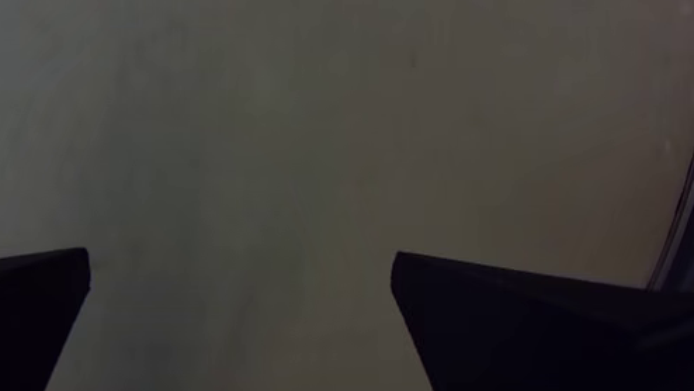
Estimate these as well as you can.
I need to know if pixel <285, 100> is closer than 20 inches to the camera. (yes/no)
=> yes
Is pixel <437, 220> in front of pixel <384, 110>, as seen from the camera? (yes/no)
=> no
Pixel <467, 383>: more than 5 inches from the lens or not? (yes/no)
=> no
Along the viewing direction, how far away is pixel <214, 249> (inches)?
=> 11.3
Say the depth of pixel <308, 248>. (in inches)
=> 11.8
